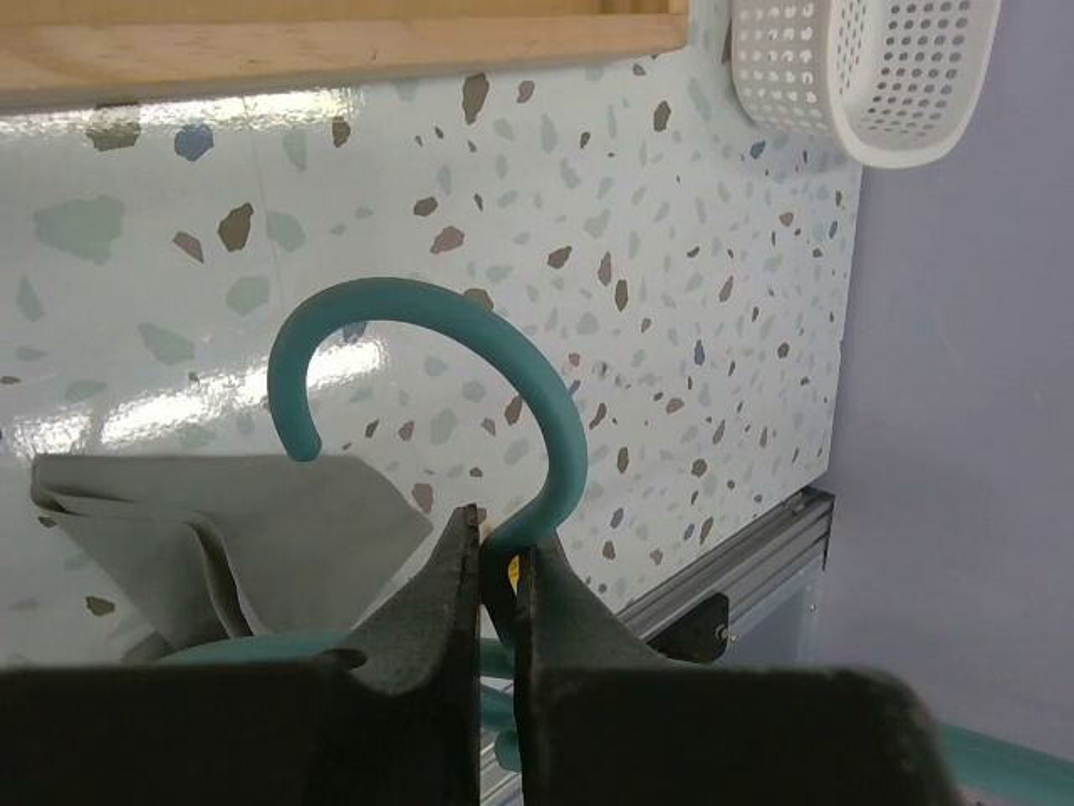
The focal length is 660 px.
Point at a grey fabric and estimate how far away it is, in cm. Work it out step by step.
Position in the image: (222, 546)
Edges: (85, 552), (409, 554)
Size in pixels = sqrt((409 - 85)^2 + (554 - 552)^2) = 324 px
Actual size ≈ 15.2 cm
Depth = focal length * actual size / size in pixels = 660 * 15.2 / 324 = 31.0 cm
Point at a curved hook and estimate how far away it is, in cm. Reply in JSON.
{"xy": [430, 306], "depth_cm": 10.1}
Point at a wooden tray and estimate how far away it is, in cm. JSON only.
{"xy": [69, 51], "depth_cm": 18.0}
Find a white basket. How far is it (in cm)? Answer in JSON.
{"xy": [881, 76], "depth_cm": 53.3}
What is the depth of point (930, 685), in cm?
70.2
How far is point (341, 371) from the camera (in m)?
0.31
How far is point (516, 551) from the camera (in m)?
0.12
